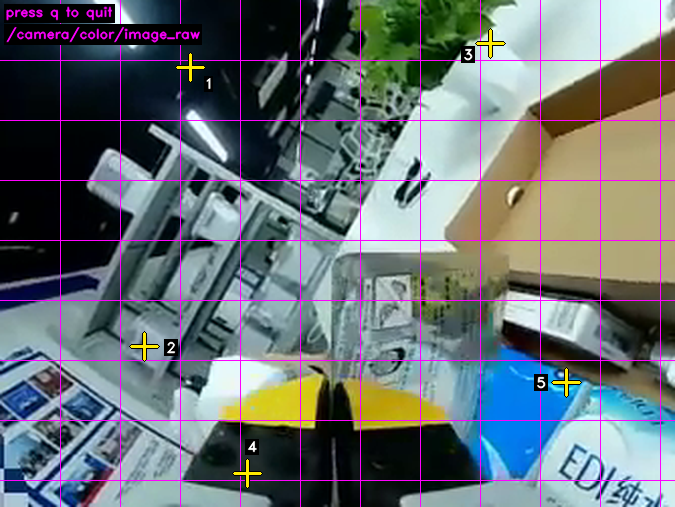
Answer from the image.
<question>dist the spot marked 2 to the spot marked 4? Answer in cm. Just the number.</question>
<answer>257.2</answer>
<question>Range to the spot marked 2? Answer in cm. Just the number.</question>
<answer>232.4</answer>
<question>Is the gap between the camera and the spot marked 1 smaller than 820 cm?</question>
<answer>yep</answer>
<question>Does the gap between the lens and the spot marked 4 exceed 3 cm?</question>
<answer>yep</answer>
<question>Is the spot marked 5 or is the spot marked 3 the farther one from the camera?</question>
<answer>spot marked 3</answer>
